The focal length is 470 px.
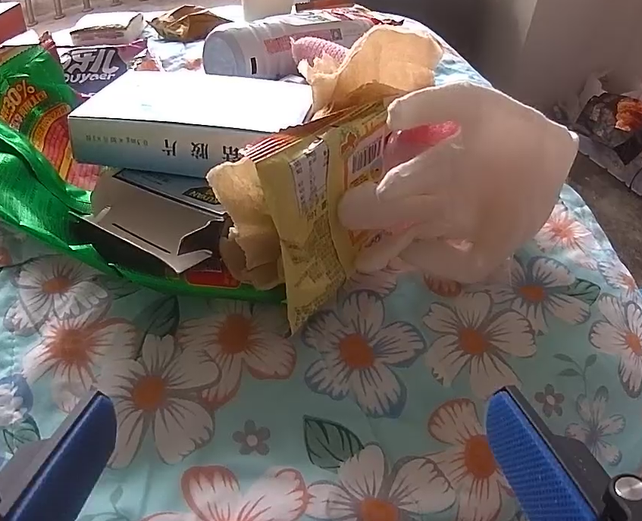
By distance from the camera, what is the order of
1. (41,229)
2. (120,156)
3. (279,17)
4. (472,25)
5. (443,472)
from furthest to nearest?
(472,25) > (279,17) > (120,156) > (443,472) > (41,229)

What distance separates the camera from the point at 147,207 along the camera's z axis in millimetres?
223

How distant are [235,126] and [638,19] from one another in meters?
1.824

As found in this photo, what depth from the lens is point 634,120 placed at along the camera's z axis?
110.5 cm

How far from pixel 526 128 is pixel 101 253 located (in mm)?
238

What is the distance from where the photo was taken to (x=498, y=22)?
1.280 m

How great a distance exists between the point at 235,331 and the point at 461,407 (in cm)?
12.3

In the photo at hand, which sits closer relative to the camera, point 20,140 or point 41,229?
point 41,229

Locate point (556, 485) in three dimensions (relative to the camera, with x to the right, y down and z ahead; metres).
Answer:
(0.047, 0.044, 0.076)

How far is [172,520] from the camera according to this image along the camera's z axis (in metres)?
0.168

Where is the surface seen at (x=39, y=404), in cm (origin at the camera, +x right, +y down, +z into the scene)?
(-14.1, 7.2, 19.4)

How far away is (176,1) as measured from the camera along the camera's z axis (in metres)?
1.926

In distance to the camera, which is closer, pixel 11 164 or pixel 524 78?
pixel 11 164

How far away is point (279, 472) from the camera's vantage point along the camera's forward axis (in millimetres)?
191

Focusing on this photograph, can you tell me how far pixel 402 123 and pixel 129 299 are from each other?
16.9 centimetres

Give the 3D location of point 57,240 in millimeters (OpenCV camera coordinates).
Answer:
(-115, -9, 181)

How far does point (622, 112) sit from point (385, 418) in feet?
4.468

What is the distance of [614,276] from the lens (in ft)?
0.948

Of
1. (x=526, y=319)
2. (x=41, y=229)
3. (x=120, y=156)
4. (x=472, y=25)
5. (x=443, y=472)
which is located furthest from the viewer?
(x=472, y=25)

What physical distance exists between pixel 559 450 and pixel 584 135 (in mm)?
1390

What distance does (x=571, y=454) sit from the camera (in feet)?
0.265

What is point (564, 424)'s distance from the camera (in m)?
0.211

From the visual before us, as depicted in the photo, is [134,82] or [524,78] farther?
[524,78]
